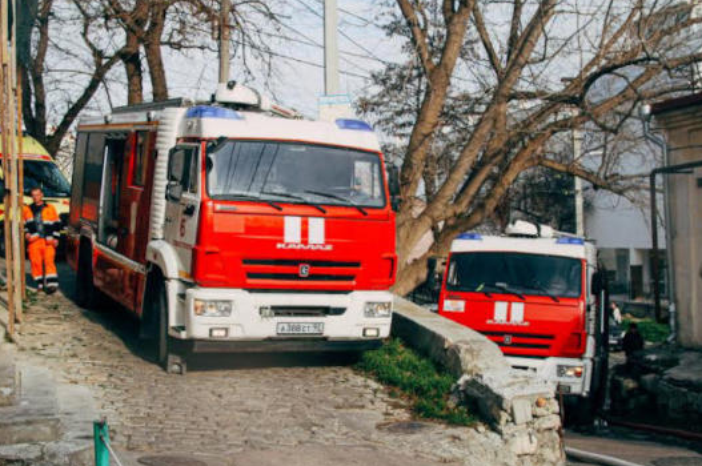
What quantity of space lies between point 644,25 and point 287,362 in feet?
31.0

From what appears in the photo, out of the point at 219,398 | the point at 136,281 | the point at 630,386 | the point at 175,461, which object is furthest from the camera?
the point at 630,386

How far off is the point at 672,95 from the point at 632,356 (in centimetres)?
582

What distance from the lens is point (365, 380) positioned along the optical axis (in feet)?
37.9

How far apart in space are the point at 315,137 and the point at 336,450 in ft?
13.1

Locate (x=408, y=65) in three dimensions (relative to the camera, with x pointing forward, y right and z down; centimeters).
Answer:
(2104, 123, -358)

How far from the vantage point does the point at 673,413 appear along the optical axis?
16415mm

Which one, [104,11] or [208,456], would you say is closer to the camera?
[208,456]

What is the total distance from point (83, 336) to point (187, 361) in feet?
6.96

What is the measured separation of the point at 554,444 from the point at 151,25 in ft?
44.1

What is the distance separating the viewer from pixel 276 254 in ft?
34.8

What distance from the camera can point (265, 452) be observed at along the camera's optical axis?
8266 mm

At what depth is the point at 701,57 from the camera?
1761cm

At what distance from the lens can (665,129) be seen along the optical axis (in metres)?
18.5

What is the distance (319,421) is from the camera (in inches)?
373

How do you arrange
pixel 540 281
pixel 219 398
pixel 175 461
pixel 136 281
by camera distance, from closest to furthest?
pixel 175 461, pixel 219 398, pixel 136 281, pixel 540 281

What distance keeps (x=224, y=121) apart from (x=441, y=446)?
436 centimetres

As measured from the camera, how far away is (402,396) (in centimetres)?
1077

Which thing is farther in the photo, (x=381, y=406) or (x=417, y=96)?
(x=417, y=96)

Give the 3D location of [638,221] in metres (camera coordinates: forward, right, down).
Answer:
(45.18, 13.27, -0.52)

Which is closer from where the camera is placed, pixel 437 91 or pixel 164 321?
pixel 164 321

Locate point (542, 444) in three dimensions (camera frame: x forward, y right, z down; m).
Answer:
(9.33, 1.83, 2.01)

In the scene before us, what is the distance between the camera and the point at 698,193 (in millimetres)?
17955
